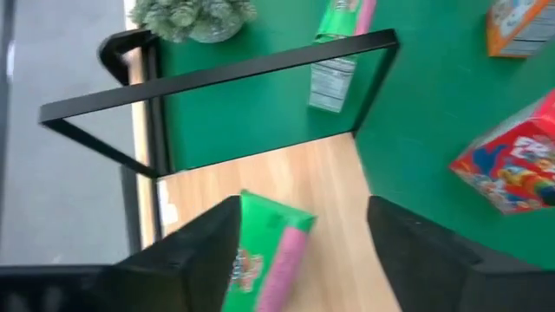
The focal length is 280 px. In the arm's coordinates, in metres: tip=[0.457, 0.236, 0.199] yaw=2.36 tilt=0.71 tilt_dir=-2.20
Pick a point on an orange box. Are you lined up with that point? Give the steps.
Orange box: pixel (521, 18)
Going straight down, the gripper lands at: (309, 217)
Gap right in the picture ≈ 0.227 m
Gap up in the picture ≈ 0.220 m
Picture right, in the arm's axes = (cos(yaw), sin(yaw)) = (cos(2.36), sin(2.36)) = (-0.710, 0.704)
Picture up, in the arm's axes = (-sin(yaw), cos(yaw)) = (-0.704, -0.710)
Move = gap right × picture right + gap up × picture up = 0.227 × (-0.710, 0.704) + 0.220 × (-0.704, -0.710) = (-0.316, 0.004) m
New position = tip + move = (0.457, 0.236) + (-0.316, 0.004) = (0.141, 0.240) m
Length of the move = √((-0.316)² + 0.004²) = 0.316 m
Lined up (within 0.02 m)? 0.316 ≥ 0.02, so no
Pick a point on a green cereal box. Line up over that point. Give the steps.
Green cereal box: pixel (348, 16)
Going straight down, the gripper lands at: (309, 217)
Gap right in the picture ≈ 0.035 m
Gap up in the picture ≈ 0.159 m
Picture right, in the arm's axes = (cos(yaw), sin(yaw)) = (cos(2.36), sin(2.36)) = (-0.710, 0.704)
Picture up, in the arm's axes = (-sin(yaw), cos(yaw)) = (-0.704, -0.710)
Move = gap right × picture right + gap up × picture up = 0.035 × (-0.710, 0.704) + 0.159 × (-0.704, -0.710) = (-0.137, -0.088) m
New position = tip + move = (0.457, 0.236) + (-0.137, -0.088) = (0.320, 0.148) m
Length of the move = √((-0.137)² + (-0.088)²) = 0.163 m
Lined up before moving (within 0.02 m)? 0.163 ≥ 0.02, so no
